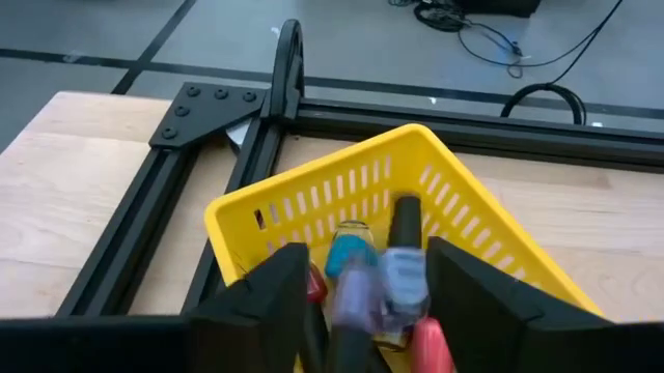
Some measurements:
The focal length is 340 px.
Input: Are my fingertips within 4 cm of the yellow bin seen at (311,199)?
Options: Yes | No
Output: No
